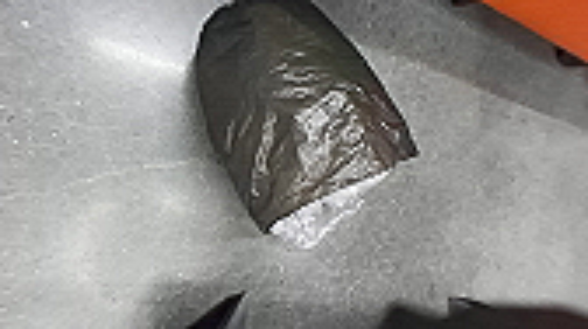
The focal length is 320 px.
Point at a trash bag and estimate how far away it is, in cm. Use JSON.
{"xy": [309, 134], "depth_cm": 36.7}
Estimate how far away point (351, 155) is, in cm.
36.4
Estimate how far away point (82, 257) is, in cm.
46.6
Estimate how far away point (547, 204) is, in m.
0.944
